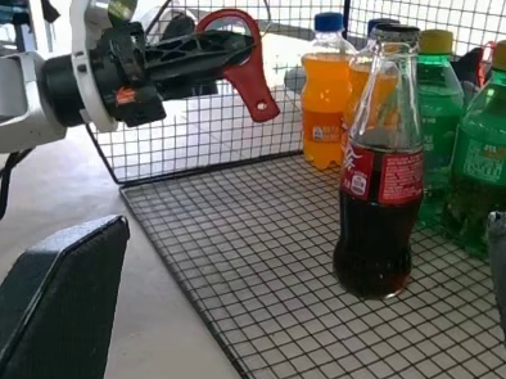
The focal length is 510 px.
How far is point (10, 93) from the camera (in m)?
0.322
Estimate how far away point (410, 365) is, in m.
0.303
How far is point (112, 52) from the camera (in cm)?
32.8
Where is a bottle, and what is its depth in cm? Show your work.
Location: (378, 184)
Endpoints: (365, 298), (406, 28)
Size in the image = √((406 − 365)² + (298 − 28)²) = 273 px
Real size ≈ 18.4 cm
Distance from the camera = focal length × real size ÷ size in the image = 510 × 18.4 ÷ 273 = 34.4 cm
